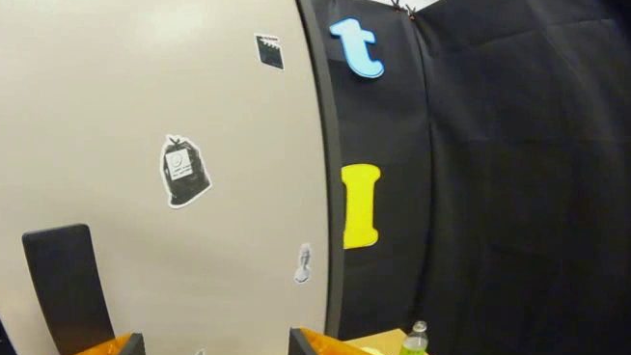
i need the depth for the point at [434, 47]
1.148 m
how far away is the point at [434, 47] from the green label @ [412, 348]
1.195 m
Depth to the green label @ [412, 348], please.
0.629 m
